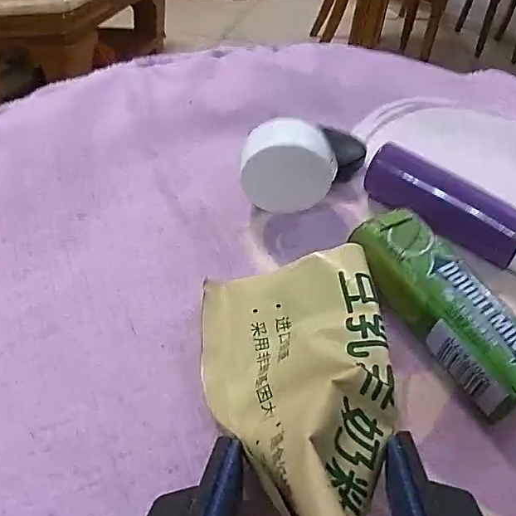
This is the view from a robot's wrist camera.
A vertical partition drawn in the image halfway between the purple tube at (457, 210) and the white cup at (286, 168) splits the picture in two. Which part holds the white cup: right or left? Left.
If a caption for this image read 'the purple tube is on the left, the white cup is on the right', would the caption contain an error? Yes.
If this photo were printed on thin paper and viewed from the printed side, on which side would the green wrapper be: left or right? Right.
If you faced the camera, which of your ears, right or left, would be nearer to the green wrapper? Left.
